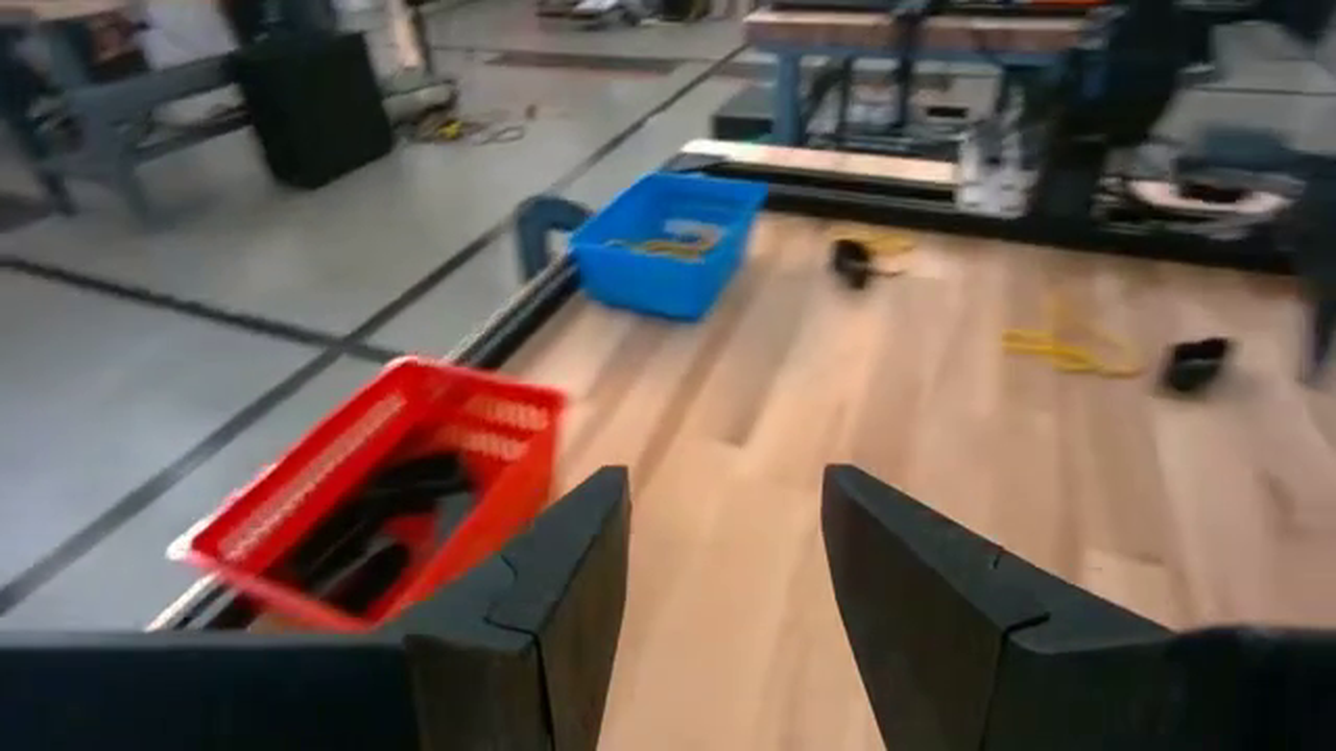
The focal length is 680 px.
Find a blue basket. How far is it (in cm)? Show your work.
Location: (648, 282)
Opposite edges: (580, 228), (743, 255)
Span in the image = sqrt((743 - 580)**2 + (255 - 228)**2) = 165 px
Real span ~ 13.0 cm
Distance = focal length * real span / span in the image = 680 * 13.0 / 165 = 53.6 cm
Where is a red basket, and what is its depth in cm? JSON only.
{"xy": [433, 407], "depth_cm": 39.0}
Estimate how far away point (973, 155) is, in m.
0.695
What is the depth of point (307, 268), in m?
2.488
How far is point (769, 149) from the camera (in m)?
0.779
